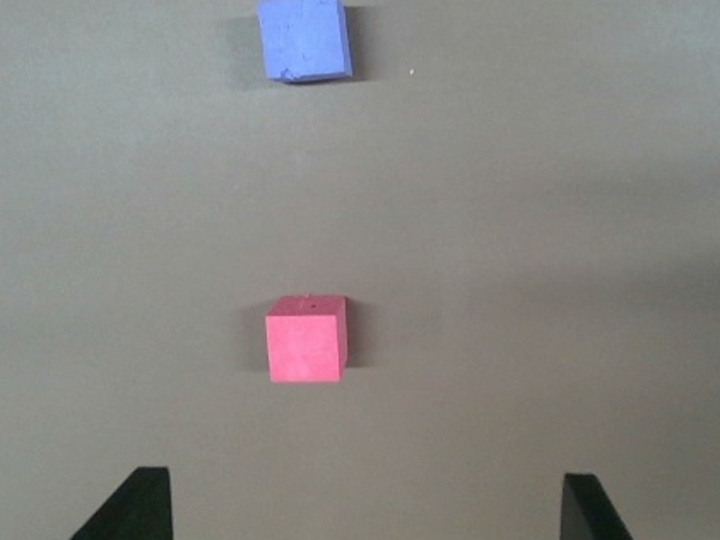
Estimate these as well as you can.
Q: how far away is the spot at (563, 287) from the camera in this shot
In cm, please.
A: Close to 58.6 cm.
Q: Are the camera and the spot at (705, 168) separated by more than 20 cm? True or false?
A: True.
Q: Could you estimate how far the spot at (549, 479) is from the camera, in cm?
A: About 62.9 cm from the camera.
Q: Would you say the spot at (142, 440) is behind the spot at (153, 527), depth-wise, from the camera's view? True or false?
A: True.
